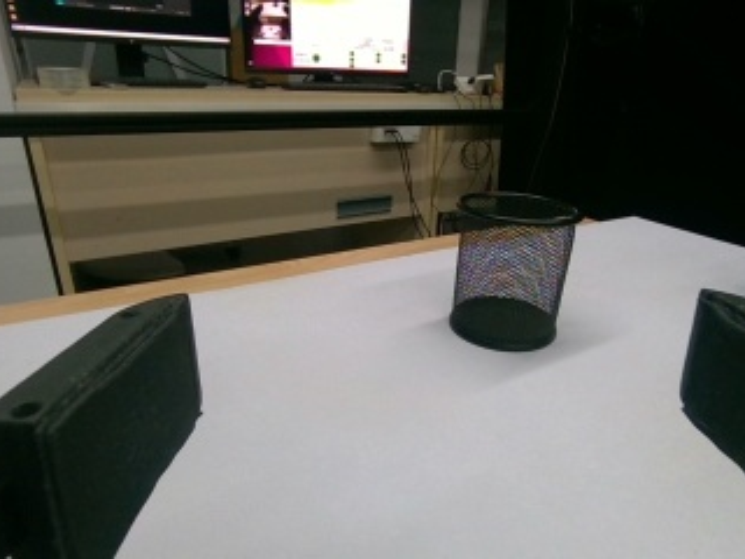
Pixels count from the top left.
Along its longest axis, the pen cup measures 127 millimeters.
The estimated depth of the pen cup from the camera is 348 millimeters.
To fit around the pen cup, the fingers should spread 78 millimeters.
